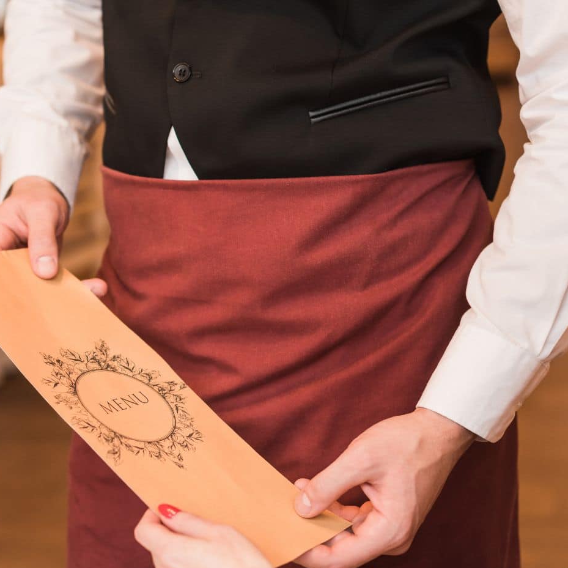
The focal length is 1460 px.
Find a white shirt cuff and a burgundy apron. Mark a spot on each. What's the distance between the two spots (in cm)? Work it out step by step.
White shirt cuff: pixel (482, 381), depth ≈ 119.1 cm
Burgundy apron: pixel (298, 344), depth ≈ 130.6 cm
Gap in the image plane ≈ 14.7 cm
Depth gap = 130.6 − 119.1 = 11.5 cm
Straight-line distance = √(gap in the image plane² + depth gap²) = √(14.7² + 11.5²) = 18.7 cm
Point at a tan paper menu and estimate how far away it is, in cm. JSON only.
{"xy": [130, 402], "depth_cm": 119.8}
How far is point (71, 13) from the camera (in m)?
1.526
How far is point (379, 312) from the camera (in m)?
1.303
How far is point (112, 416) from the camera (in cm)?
117.5
